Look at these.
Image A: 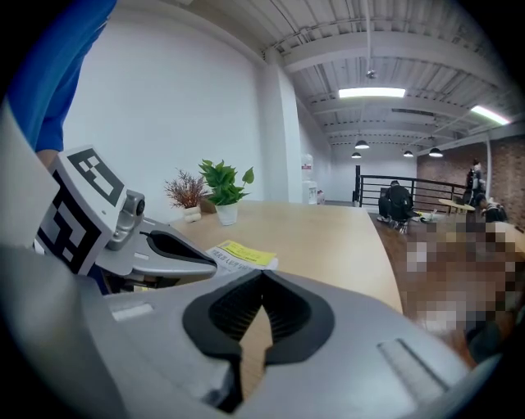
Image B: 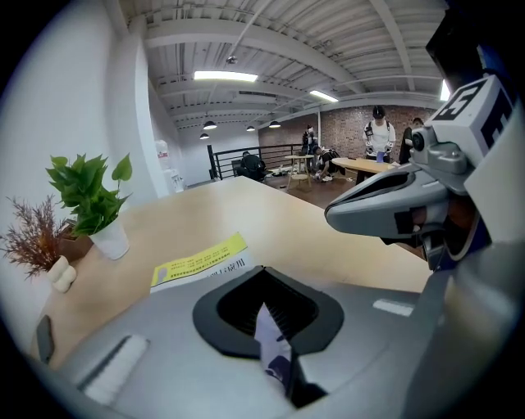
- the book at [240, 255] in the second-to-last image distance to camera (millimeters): 294
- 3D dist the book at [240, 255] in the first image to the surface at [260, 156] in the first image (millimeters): 1322
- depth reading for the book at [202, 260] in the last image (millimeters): 200
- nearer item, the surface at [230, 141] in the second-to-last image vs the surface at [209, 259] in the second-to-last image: surface at [209, 259] in the second-to-last image
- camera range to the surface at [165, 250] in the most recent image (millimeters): 243
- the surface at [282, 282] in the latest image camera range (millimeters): 75
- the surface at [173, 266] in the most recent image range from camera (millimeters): 185
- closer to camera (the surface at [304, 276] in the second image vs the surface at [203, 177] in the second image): surface at [304, 276] in the second image
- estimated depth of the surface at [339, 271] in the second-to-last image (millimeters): 222
